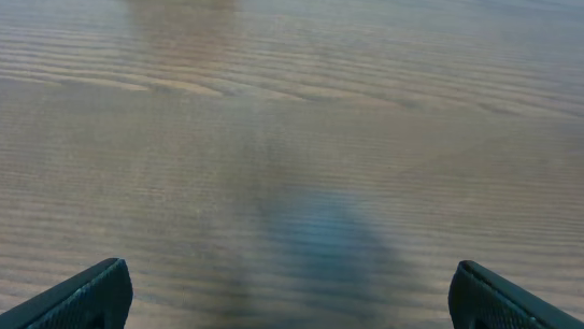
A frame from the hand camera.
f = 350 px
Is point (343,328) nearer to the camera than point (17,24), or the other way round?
Point (343,328)

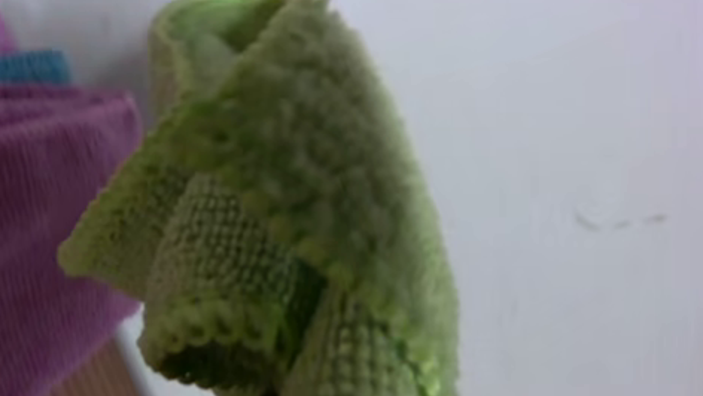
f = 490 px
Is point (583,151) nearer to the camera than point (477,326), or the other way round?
Point (583,151)

